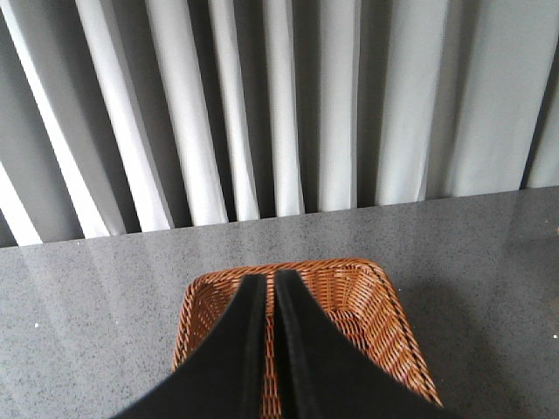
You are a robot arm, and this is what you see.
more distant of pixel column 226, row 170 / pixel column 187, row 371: pixel column 226, row 170
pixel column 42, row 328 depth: 57.7 cm
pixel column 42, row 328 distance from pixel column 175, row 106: 35.6 cm
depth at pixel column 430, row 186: 78.7 cm
